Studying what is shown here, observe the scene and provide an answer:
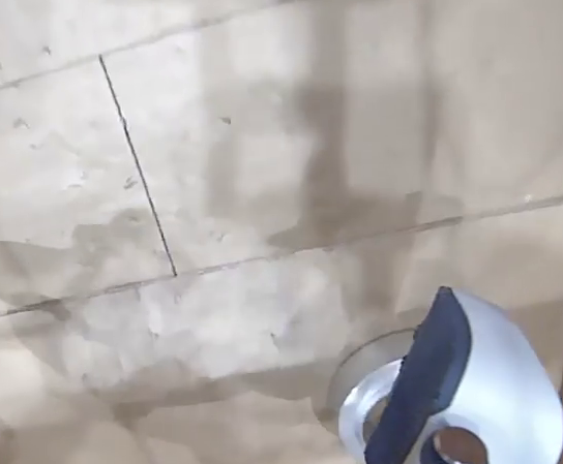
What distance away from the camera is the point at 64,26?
4.40 inches

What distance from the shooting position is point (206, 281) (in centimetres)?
14.5

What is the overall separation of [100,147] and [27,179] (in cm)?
2.2

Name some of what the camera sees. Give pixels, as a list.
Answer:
- small silvery ring [362,390]

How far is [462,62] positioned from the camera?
126mm

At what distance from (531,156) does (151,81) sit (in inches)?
3.86

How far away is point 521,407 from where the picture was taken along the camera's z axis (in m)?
0.09

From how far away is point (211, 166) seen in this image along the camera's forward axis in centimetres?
13.1

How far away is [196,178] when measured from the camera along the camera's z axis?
0.432 feet

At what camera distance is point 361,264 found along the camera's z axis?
14.8 cm

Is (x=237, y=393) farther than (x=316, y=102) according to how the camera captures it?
Yes

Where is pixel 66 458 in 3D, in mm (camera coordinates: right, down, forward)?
(-78, 85, 170)

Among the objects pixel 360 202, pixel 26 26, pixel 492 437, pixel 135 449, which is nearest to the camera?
pixel 492 437

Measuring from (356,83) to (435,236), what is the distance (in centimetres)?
4.9

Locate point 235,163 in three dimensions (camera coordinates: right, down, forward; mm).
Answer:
(-12, -16, 131)

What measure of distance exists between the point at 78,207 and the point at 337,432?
0.12 metres

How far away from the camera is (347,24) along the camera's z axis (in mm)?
120

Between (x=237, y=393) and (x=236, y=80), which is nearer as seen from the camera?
(x=236, y=80)
